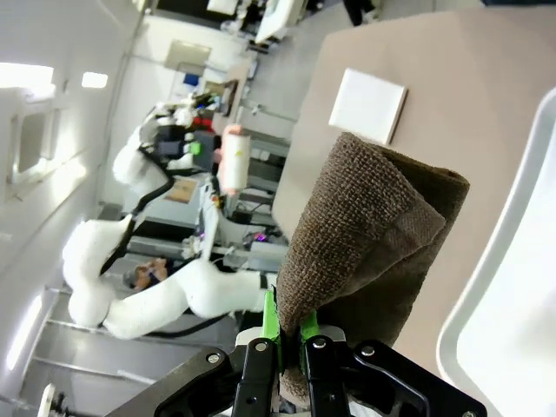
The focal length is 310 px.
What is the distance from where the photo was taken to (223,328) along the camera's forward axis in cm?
371.2

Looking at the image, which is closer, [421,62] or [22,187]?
[421,62]

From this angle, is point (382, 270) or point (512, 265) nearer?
point (382, 270)

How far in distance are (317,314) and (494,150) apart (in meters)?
0.346

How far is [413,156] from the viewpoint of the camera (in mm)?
471

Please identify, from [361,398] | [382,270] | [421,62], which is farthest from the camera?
[421,62]

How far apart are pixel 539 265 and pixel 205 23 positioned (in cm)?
588.4

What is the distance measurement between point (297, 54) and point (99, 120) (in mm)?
3018

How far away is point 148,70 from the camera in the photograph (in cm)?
484.9

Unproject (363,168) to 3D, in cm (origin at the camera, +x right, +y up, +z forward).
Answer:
(2.8, 1.5, 9.9)

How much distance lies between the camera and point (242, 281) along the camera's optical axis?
0.828 m

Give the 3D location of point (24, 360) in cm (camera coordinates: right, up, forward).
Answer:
(-246.8, -141.0, 213.3)

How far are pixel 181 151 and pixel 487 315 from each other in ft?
2.201

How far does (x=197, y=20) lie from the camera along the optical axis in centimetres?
473.1

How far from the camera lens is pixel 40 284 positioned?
281.0 centimetres

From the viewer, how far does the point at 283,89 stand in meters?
3.731

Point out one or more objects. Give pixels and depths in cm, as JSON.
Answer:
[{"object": "cloth", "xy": [365, 235], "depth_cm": 10.5}]

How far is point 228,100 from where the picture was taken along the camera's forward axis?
2.139m
